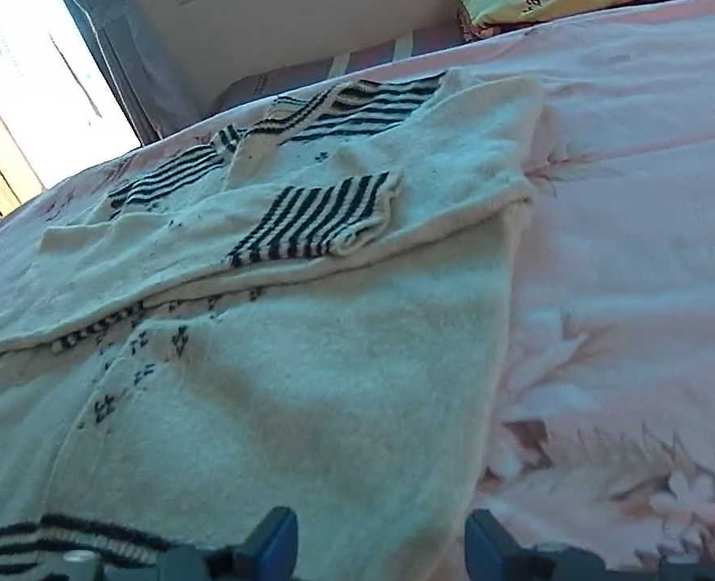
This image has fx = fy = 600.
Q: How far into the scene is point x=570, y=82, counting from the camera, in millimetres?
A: 410 mm
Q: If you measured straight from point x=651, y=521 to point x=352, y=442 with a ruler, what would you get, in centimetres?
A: 11.0 cm
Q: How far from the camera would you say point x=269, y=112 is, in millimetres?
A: 517 mm
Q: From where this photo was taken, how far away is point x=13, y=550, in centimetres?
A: 23.4 cm
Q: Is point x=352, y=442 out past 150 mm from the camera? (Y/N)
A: Y
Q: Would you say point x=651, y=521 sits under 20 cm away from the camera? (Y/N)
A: Y
